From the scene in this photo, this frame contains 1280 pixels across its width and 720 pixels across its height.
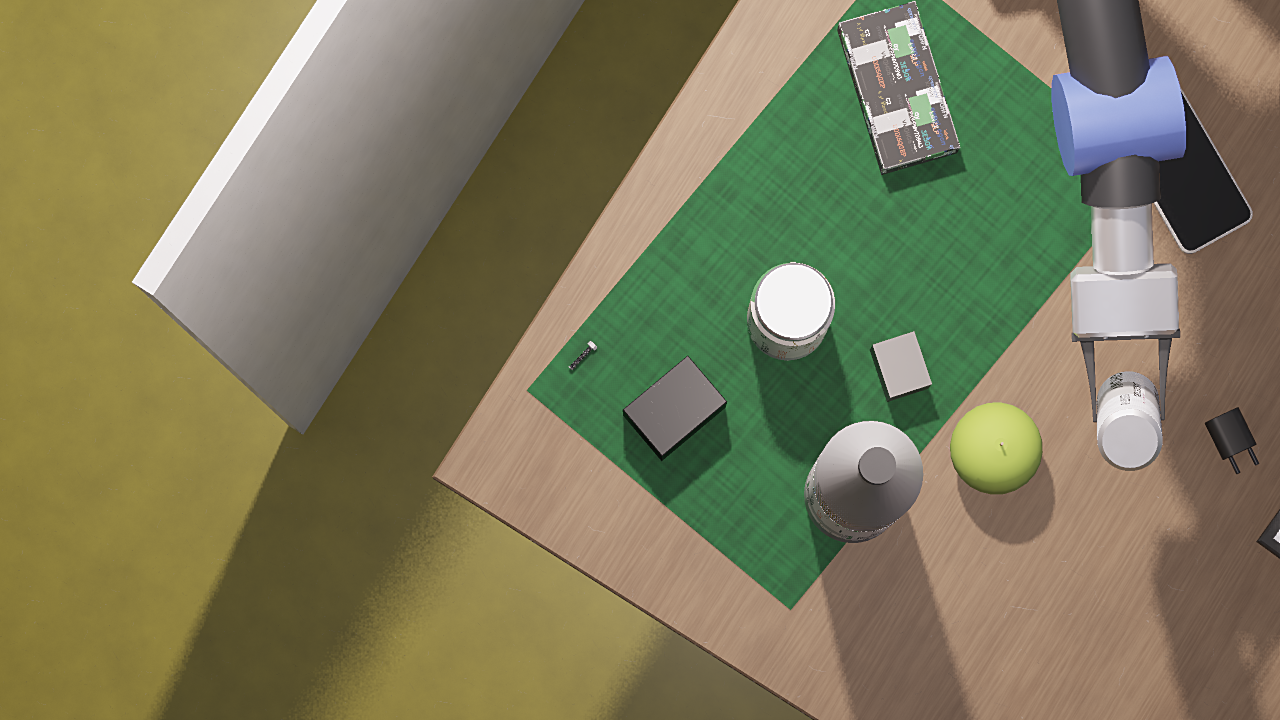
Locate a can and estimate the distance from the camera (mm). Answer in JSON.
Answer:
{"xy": [1129, 421], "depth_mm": 2633}

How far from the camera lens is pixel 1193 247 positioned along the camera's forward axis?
2944 mm

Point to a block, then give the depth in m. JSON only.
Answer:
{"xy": [900, 366], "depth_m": 2.900}

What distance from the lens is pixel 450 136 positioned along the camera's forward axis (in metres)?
3.471

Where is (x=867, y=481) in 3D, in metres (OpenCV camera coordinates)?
(0.185, 0.099, 2.621)

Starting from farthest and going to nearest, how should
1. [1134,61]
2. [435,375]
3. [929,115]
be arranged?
[435,375] > [929,115] > [1134,61]

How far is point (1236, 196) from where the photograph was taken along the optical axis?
295.0 centimetres

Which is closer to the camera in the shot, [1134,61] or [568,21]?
[1134,61]

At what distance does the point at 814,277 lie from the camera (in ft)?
9.233

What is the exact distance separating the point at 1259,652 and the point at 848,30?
0.677 m

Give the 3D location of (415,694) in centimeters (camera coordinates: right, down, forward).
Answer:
(-25.8, 38.5, 369.9)

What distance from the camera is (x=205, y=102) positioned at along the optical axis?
12.403 ft

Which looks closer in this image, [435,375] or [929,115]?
[929,115]

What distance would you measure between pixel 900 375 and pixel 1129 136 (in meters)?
0.388

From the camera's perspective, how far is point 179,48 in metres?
3.788

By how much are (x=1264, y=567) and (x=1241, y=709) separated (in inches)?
5.13

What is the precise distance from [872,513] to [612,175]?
1.173 m

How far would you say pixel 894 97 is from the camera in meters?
2.936

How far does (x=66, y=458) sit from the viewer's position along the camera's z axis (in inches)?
146.87
